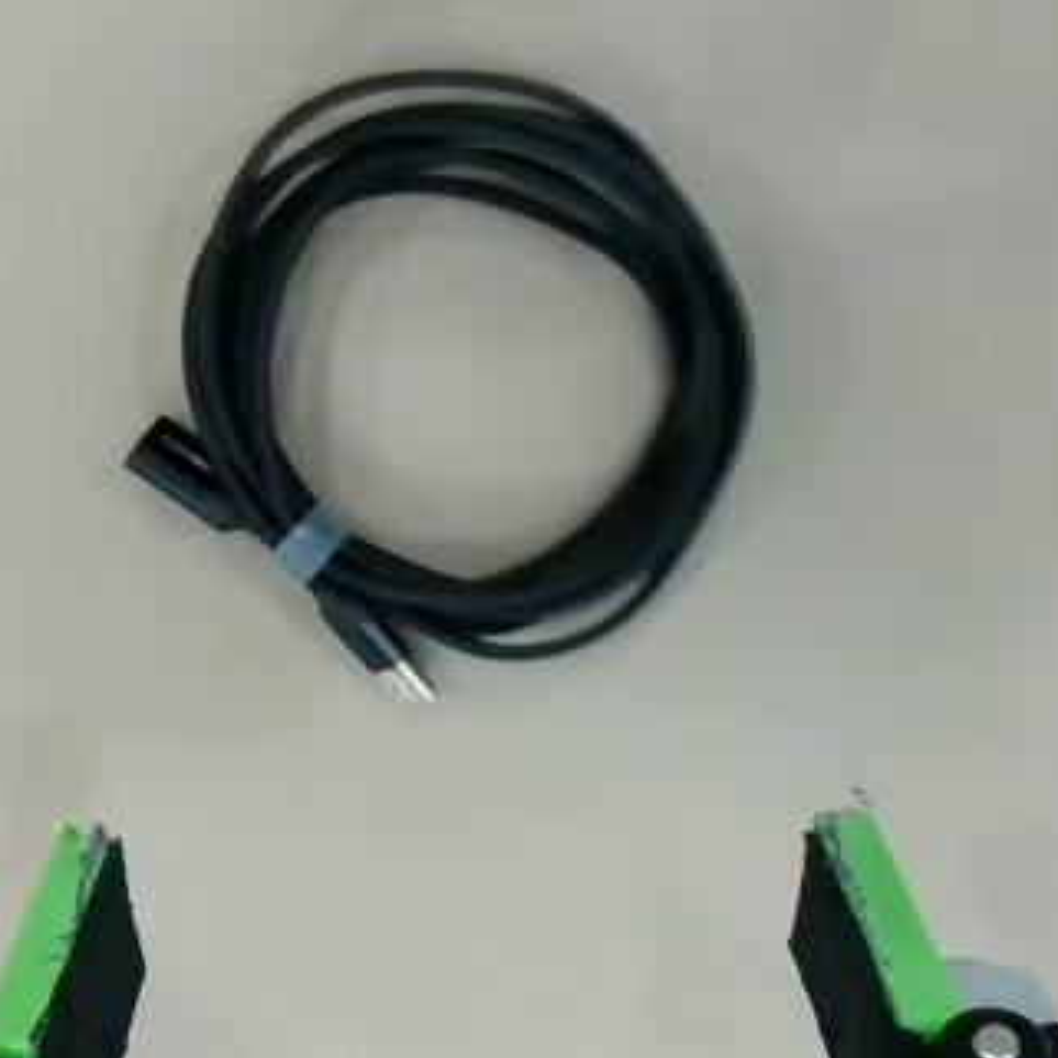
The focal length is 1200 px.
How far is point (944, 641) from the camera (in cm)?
30.9
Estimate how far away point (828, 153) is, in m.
0.288
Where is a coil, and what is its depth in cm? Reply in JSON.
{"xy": [466, 370], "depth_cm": 29.4}
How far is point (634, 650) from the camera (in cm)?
30.6
